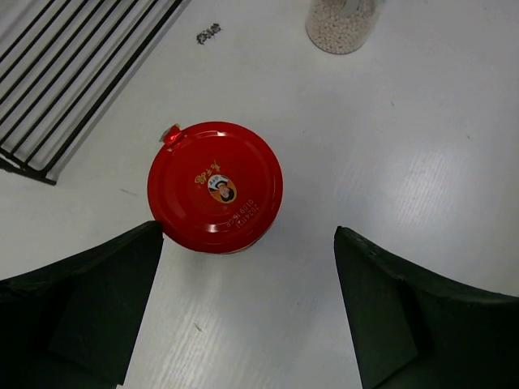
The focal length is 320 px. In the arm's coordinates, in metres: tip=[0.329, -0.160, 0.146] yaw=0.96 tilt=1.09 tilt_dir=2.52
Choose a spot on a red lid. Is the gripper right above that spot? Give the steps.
Red lid: pixel (215, 180)
Where the gripper would land: (246, 233)
Error right in the image ≈ -0.015 m
Error up in the image ≈ 0.025 m
Image right, in the arm's axes = (cos(yaw), sin(yaw)) = (cos(0.96), sin(0.96)) = (0.574, 0.819)
Image up, in the arm's axes = (-sin(yaw), cos(yaw)) = (-0.819, 0.574)
Move = error right × image right + error up × image up = -0.015 × (0.574, 0.819) + 0.025 × (-0.819, 0.574) = (-0.029, 0.002) m
Goal = tip + move = (0.329, -0.160) + (-0.029, 0.002) = (0.300, -0.158) m
Length of the move = √((-0.029)² + 0.002²) = 0.029 m
Lined up (within 0.02 m)? 0.029 ≥ 0.02, so no
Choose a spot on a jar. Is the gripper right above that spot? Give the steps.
Jar: pixel (339, 24)
Where the gripper would land: (246, 233)
Error right in the image ≈ 0.077 m
Error up in the image ≈ 0.197 m
Image right, in the arm's axes = (cos(yaw), sin(yaw)) = (cos(0.96), sin(0.96)) = (0.574, 0.819)
Image up, in the arm's axes = (-sin(yaw), cos(yaw)) = (-0.819, 0.574)
Move = error right × image right + error up × image up = 0.077 × (0.574, 0.819) + 0.197 × (-0.819, 0.574) = (-0.117, 0.176) m
Goal = tip + move = (0.329, -0.160) + (-0.117, 0.176) = (0.212, 0.016) m
Length of the move = √((-0.117)² + 0.176²) = 0.211 m
Lined up (within 0.02 m)? 0.211 ≥ 0.02, so no
